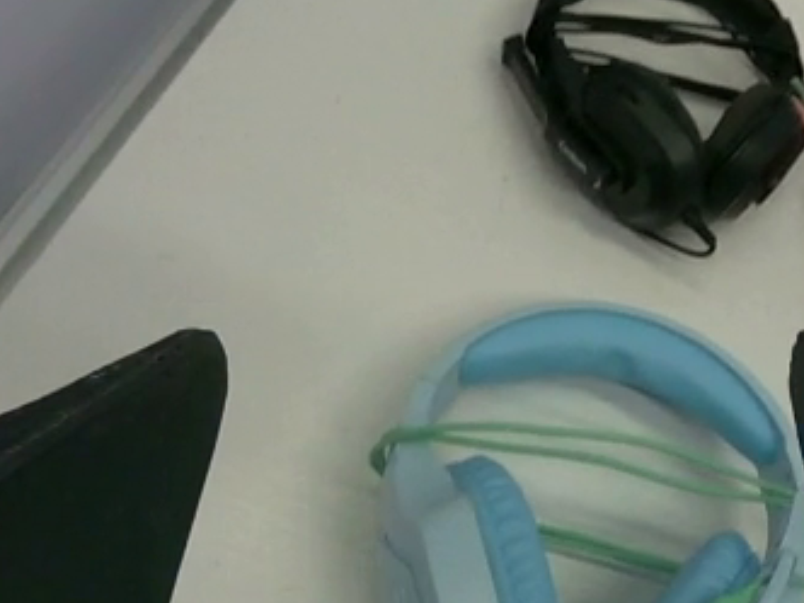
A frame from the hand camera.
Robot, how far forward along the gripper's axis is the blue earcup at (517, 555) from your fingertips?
around 4.0 cm
